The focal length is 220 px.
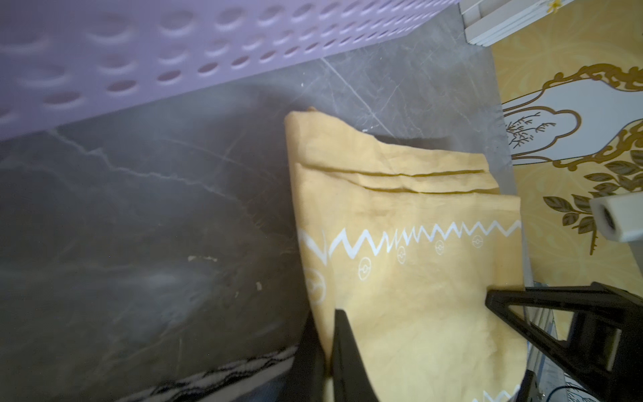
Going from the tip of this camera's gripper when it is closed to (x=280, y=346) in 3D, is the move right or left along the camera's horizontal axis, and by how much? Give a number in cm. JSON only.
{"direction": "left", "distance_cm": 2.4}

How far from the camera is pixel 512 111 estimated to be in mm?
456

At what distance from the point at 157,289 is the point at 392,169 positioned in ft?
0.49

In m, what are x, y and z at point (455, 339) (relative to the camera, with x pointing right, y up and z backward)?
(0.107, -0.110, -0.181)

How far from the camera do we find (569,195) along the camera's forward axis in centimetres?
42.4

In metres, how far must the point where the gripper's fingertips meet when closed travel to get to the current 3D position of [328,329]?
0.02

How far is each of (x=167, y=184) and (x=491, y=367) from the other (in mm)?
280

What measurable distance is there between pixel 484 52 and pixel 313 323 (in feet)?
1.55

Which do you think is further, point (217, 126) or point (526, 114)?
point (526, 114)

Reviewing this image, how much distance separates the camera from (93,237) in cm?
8.4

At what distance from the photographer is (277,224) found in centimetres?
12.8

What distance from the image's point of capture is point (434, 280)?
0.579 feet

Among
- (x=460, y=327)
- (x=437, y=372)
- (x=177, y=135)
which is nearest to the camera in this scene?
(x=177, y=135)

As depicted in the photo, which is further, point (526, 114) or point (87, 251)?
point (526, 114)

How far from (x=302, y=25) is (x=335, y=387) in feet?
0.39

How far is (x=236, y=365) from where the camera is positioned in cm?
10.6

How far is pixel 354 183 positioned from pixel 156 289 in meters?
0.11

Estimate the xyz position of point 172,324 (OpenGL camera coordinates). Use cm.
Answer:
(-6.4, -5.2, -9.6)

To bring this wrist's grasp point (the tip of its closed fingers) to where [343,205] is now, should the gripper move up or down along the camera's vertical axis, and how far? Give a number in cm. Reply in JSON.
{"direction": "up", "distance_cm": 4.5}

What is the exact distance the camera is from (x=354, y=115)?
17.3 cm

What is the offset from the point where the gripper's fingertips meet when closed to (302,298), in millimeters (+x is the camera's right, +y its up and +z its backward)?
(-12, -7, -38)

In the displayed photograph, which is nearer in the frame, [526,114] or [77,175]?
[77,175]

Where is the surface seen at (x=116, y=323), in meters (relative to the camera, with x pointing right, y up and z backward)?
(-0.079, -0.046, -0.085)

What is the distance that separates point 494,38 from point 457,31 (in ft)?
0.28

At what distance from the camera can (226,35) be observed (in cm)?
7.6

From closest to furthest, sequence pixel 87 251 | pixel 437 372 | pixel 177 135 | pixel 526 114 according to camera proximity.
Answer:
pixel 87 251 < pixel 177 135 < pixel 437 372 < pixel 526 114

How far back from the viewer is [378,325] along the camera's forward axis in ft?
0.45
